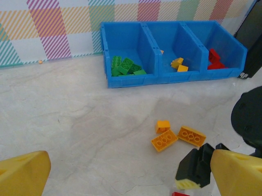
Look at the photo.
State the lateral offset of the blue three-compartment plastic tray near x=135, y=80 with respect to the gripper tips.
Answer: Right 2.0 cm.
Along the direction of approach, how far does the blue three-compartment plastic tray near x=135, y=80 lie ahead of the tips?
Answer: 38.9 cm.
